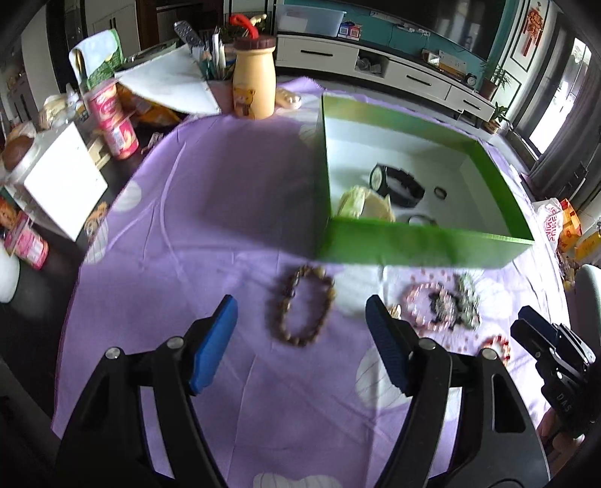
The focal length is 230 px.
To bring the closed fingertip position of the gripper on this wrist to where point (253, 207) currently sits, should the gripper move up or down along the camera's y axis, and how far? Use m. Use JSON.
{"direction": "up", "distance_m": 0.067}

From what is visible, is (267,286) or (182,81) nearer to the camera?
(267,286)

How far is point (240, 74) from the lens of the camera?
274 millimetres

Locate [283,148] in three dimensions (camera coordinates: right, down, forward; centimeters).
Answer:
(-2.3, -12.3, 30.0)

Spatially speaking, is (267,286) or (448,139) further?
(448,139)

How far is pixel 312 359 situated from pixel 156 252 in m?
0.178

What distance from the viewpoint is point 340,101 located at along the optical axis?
0.264 meters

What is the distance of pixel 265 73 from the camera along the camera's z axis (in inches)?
10.97

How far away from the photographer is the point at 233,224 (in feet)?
0.743

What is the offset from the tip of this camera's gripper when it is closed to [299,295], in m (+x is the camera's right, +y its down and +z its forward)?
(-0.001, 0.015, 0.066)

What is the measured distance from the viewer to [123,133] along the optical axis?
0.802 ft

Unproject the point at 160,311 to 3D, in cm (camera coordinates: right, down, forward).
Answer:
(-12.5, 6.5, 17.1)

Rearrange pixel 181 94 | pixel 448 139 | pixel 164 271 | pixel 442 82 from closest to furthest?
pixel 164 271 < pixel 181 94 < pixel 448 139 < pixel 442 82

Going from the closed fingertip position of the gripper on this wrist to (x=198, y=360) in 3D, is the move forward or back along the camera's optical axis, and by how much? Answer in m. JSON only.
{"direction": "back", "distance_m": 0.064}

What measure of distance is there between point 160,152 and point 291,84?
11.96 inches

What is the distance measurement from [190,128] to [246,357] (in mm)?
335

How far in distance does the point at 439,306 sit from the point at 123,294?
31.9 centimetres

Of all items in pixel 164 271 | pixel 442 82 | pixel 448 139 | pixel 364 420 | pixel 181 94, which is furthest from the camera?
pixel 442 82

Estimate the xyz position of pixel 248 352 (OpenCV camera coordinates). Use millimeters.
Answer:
(-42, 91, 165)

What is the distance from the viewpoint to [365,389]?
157 millimetres

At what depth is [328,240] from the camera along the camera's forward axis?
0.590 feet

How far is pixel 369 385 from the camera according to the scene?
0.522 feet

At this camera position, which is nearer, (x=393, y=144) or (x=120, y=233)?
(x=120, y=233)

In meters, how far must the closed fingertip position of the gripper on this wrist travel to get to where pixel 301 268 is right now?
0.073

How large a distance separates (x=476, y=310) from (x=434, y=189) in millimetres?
182

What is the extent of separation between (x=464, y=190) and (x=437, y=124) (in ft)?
0.389

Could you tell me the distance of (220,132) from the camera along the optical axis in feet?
1.015
